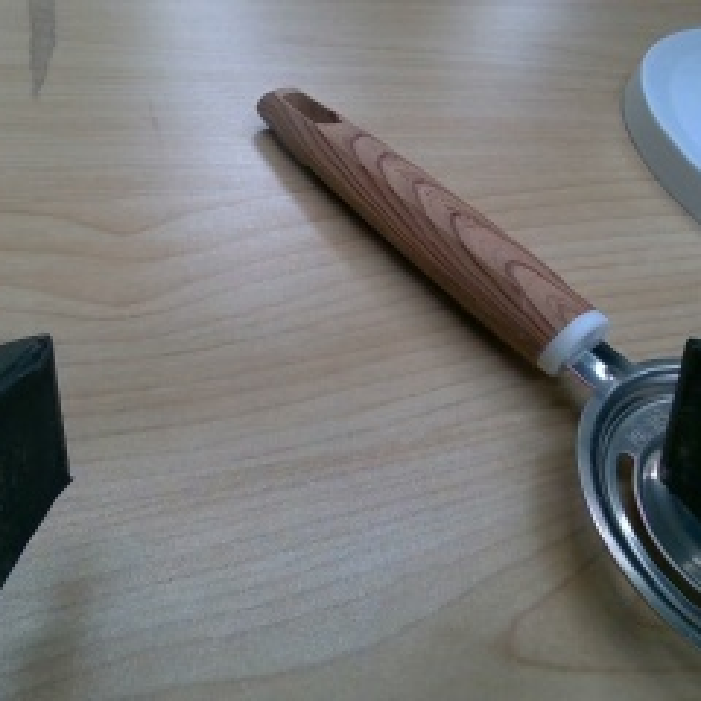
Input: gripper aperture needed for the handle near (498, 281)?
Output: 19 millimeters wide.
